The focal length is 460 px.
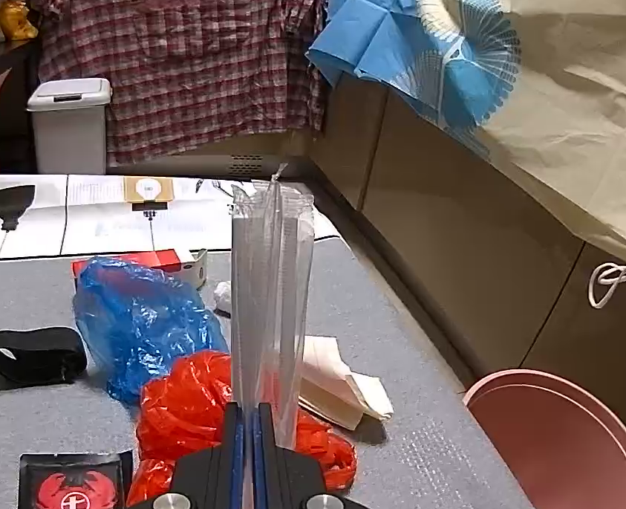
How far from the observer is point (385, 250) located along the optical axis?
109.2 centimetres

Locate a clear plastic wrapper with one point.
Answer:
[272, 293]

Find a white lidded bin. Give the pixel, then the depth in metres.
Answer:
(67, 126), 0.896 metres

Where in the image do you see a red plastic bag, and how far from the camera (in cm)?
(190, 405), 19.4 cm

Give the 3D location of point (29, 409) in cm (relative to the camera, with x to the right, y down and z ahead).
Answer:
(-18.4, 10.0, 24.4)

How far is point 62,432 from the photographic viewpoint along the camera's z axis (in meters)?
0.239

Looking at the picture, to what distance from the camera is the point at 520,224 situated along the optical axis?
2.166ft

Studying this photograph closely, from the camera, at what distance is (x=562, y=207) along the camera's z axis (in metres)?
0.509

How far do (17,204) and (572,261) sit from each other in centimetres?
70.9

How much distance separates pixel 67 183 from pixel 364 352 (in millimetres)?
373

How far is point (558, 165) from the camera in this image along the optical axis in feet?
1.689

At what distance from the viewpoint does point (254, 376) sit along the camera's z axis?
12.3cm

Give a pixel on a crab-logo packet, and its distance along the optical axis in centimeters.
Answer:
[71, 501], 20.0 centimeters

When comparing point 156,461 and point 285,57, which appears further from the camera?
point 285,57

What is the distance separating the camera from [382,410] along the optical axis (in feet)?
0.935

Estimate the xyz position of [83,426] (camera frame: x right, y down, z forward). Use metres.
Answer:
(-0.144, 0.108, 0.247)

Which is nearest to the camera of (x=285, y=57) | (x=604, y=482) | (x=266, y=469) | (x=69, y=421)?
(x=266, y=469)

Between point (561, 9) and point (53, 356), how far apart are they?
0.668 meters

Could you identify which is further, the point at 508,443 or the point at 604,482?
the point at 508,443

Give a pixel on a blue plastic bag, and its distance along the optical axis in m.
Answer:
[138,323], 0.267 m

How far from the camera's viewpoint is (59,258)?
1.299 feet

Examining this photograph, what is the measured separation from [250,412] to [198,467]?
32mm

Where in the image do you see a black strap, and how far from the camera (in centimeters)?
(38, 357), 26.0 centimeters
